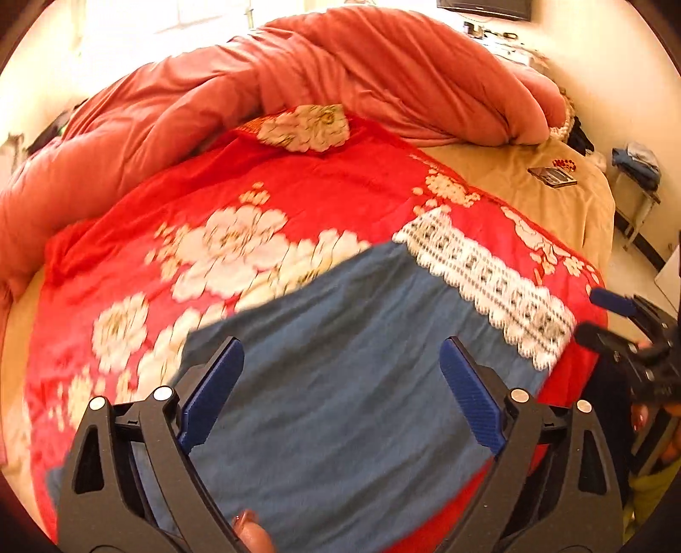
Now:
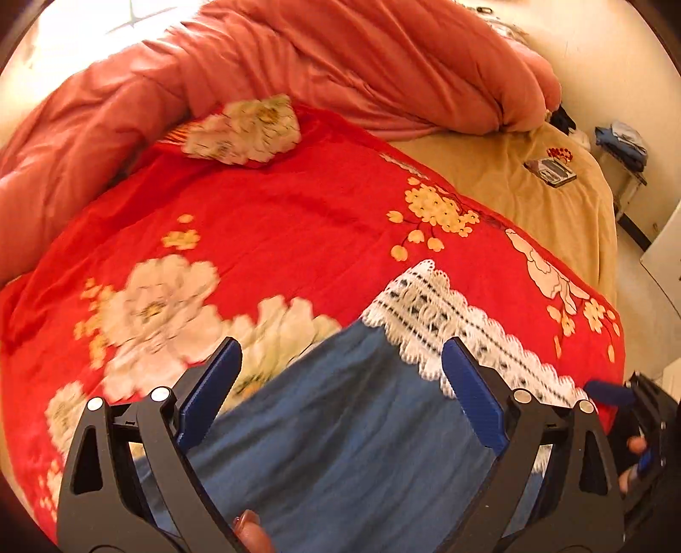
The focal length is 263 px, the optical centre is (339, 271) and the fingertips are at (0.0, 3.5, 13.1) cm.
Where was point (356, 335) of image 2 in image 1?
[387, 247]
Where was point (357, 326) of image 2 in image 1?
[388, 242]
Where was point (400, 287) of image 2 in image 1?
[417, 221]
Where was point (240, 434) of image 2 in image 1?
[301, 301]
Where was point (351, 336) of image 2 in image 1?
[383, 248]
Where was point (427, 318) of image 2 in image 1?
[436, 240]
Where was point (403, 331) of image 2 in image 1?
[419, 248]
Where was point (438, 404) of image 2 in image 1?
[443, 290]
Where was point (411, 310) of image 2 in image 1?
[425, 235]
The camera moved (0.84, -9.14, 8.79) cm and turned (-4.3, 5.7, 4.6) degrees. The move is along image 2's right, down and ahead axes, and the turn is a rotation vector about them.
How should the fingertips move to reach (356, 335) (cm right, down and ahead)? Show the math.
In image 1: (387, 247)
Lens distortion: small
Without the rotation = (387, 247) rotated by (4.3, -5.7, -4.6) degrees = (358, 225)
Parallax in y = 225 - 335 = -110 px
Pixels from centre = 225 - 271 = -46 px
Depth = (focal length × move down - pixels from centre × move ahead) / parallax = (263 × (-9.14) - (-46) × 8.79) / (-110) = (-2403.82 - (-404.34)) / (-110) = -1999.48 / (-110) = 18.2 cm
Right of the camera = (x - centre x) × depth / focal length = (356 - 339) × 18.2 / 263 = 1.2 cm
Down from the camera = (y - centre y) × depth / focal length = (335 - 271) × 18.2 / 263 = 4.4 cm
From the fingertips = (right, down, depth) - fingertips = (1.2, 4.4, 18.2) - (0.0, 3.5, 13.1) = (1.2, 0.9, 5.1) cm
Between the fingers? no
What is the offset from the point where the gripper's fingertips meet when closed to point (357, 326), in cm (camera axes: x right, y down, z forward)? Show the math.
In image 1: (388, 242)
Lens distortion: small
Without the rotation = (388, 242) rotated by (4.3, -5.7, -4.6) degrees = (359, 220)
Parallax in y = 220 - 326 = -106 px
Pixels from centre = 220 - 271 = -51 px
Depth = (focal length × move down - pixels from centre × move ahead) / parallax = (263 × (-9.14) - (-51) × 8.79) / (-106) = (-2403.82 - (-448.29)) / (-106) = -1955.53 / (-106) = 18.4 cm
Right of the camera = (x - centre x) × depth / focal length = (357 - 339) × 18.4 / 263 = 1.3 cm
Down from the camera = (y - centre y) × depth / focal length = (326 - 271) × 18.4 / 263 = 3.8 cm
From the fingertips = (right, down, depth) - fingertips = (1.3, 3.8, 18.4) - (0.0, 3.5, 13.1) = (1.3, 0.3, 5.3) cm
Between the fingers? no
